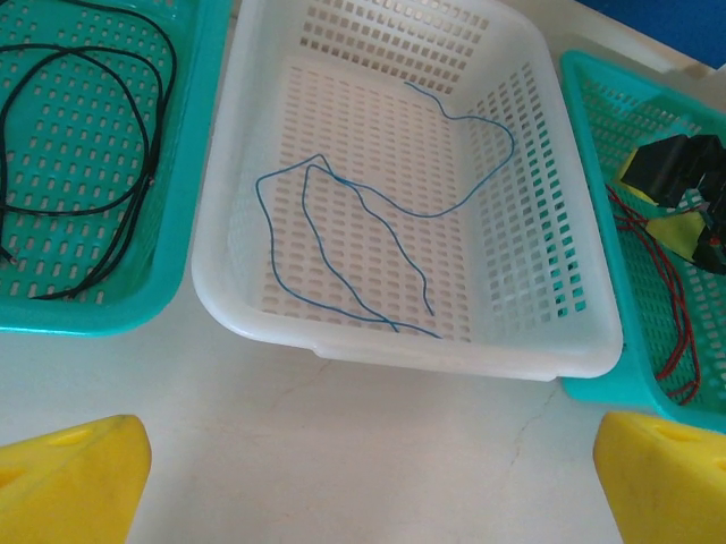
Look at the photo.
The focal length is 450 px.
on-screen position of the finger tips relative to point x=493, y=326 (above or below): below
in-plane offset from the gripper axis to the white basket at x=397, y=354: 14 mm to the right / 60 mm down
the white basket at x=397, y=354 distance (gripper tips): 127 mm
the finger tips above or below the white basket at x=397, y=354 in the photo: below
